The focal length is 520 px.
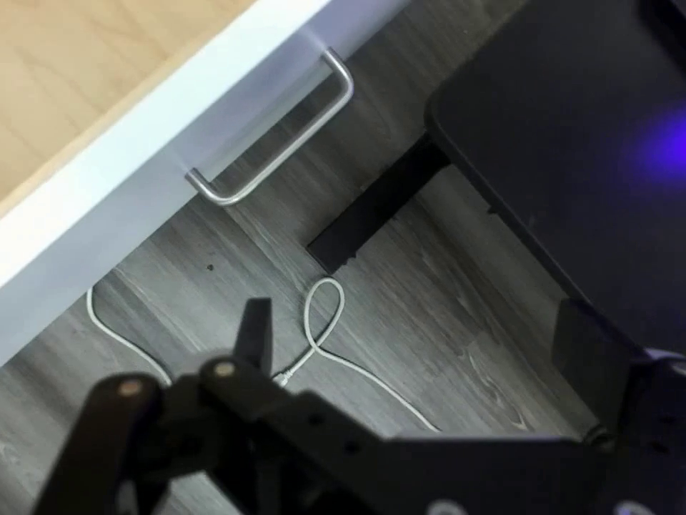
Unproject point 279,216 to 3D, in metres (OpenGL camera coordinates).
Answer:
(-0.122, 0.078, -0.989)

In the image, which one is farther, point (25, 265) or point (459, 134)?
point (459, 134)

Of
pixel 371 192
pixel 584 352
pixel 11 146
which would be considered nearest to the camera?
pixel 584 352

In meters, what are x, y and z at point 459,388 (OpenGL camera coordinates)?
(0.233, -0.264, -1.069)

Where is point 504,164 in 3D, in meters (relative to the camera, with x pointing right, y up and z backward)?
(0.090, 0.052, -0.300)

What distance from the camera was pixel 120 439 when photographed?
0.295ft

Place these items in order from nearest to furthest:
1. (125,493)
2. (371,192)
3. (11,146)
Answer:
(125,493) → (11,146) → (371,192)

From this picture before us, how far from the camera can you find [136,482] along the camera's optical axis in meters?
0.08

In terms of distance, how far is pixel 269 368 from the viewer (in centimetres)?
14.3

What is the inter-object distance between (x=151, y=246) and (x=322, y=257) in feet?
1.03

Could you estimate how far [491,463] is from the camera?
9.0 cm

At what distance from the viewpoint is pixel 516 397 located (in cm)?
109.4

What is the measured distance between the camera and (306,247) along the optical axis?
99.9cm

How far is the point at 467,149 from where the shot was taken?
0.968 feet

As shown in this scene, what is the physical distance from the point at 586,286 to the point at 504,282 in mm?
799

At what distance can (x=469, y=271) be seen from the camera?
107.2cm

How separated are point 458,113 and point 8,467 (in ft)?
3.27

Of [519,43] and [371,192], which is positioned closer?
[519,43]

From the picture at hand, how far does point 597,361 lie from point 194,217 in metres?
0.89

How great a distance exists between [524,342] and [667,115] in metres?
0.83

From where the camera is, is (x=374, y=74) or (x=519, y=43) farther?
(x=374, y=74)

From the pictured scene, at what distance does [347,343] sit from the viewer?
1.02 m

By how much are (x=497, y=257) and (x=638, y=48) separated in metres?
0.78
